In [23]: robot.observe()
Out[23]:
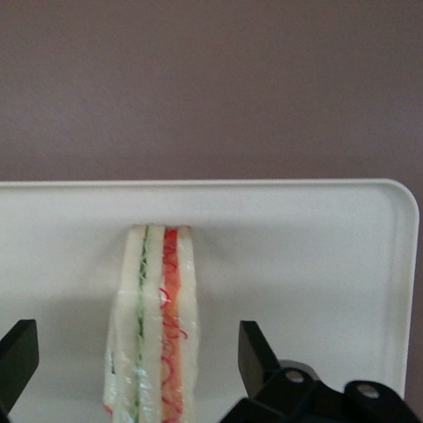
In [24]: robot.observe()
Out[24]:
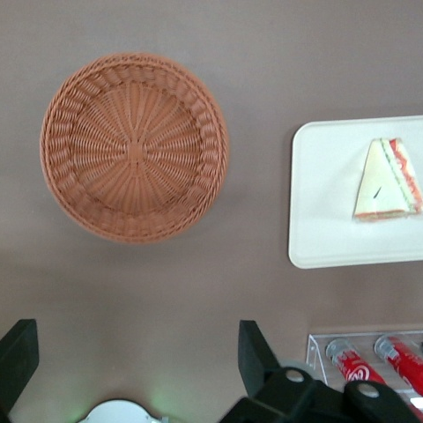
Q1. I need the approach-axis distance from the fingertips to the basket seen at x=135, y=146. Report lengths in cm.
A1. 43.0

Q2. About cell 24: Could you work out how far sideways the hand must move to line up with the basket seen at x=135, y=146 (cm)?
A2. left 3.7

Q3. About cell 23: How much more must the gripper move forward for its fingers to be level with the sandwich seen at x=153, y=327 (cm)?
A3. 3.7

